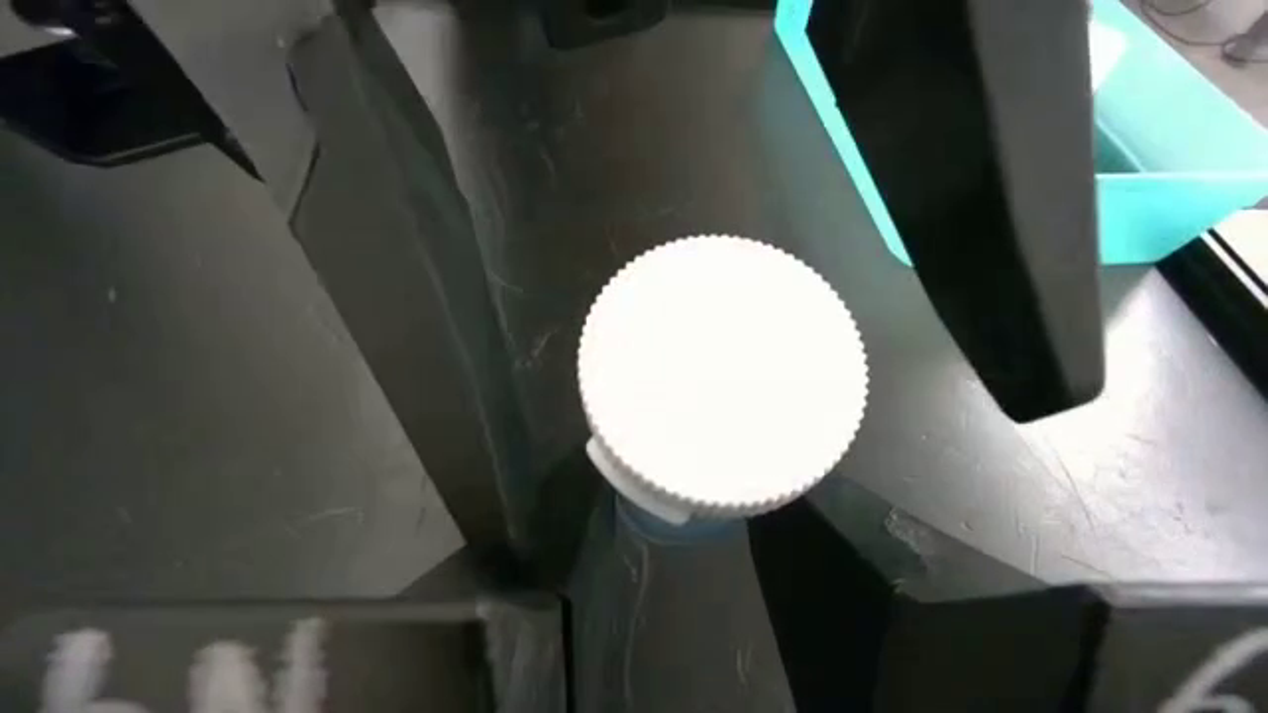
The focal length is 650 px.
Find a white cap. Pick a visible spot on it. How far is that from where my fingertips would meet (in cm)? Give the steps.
Where the fingertips would meet: at (693, 461), depth ≈ 10.9 cm
White cap: at (720, 359), depth ≈ 5.7 cm
Ahead = object depth − fingertip depth = 5.7 − 10.9 = -5.2 cm
Right of the fingertips ≈ -0.3 cm
Down from the fingertips ≈ -1.8 cm
Straight-line distance = √(ahead² + right² + down²) = √((-5.2)² + (-0.3)² + (-1.8)²) = 5.5 cm
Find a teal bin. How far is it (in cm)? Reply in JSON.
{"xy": [1181, 145], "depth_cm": 34.0}
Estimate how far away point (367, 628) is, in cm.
3.3
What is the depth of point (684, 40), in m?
0.421
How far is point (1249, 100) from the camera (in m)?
2.201
